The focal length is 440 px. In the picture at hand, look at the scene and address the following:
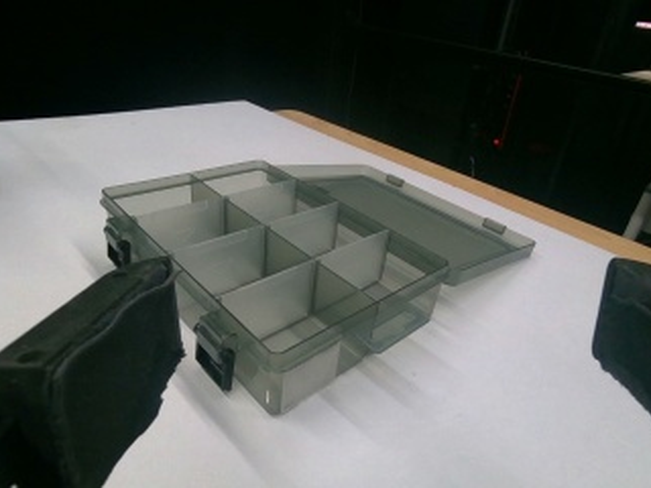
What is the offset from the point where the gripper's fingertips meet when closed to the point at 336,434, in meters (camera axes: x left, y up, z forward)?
(0.009, -0.081, 0.091)

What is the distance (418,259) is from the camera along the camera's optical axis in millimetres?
272

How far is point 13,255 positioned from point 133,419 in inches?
11.17

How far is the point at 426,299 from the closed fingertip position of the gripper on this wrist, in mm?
149

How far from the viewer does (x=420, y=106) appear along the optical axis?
5.304 ft

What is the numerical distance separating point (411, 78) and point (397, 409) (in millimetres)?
1566

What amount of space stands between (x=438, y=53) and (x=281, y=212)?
1103mm

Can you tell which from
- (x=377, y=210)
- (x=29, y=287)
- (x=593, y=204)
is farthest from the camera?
(x=593, y=204)

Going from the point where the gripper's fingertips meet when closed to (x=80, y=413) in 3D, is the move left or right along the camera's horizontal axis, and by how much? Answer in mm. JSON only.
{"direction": "left", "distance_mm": 47}

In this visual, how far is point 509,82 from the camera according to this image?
72.13 inches

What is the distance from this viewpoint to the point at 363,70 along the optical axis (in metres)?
1.53

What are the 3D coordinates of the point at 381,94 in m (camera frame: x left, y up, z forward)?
(-0.211, 0.558, 1.639)

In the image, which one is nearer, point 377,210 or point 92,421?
point 92,421

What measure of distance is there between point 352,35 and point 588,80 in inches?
28.04

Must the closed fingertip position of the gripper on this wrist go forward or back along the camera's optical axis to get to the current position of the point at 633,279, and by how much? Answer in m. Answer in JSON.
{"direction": "back", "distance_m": 0.036}

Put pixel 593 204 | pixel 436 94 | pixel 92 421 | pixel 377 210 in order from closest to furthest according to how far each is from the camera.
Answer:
pixel 92 421
pixel 377 210
pixel 436 94
pixel 593 204

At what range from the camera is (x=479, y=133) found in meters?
1.88

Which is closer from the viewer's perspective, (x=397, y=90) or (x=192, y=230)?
(x=192, y=230)

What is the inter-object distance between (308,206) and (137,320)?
0.28 metres

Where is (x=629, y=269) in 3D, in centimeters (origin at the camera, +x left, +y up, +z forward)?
(-5.5, -0.5, 7.7)

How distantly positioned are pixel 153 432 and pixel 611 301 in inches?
7.31

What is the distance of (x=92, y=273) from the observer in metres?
0.29

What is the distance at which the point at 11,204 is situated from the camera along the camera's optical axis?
355mm

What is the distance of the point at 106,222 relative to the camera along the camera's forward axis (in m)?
0.28

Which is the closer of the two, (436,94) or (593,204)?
(436,94)

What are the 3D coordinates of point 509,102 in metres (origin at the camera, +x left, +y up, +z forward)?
(-0.790, 0.606, 1.850)

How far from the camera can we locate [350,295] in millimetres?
233
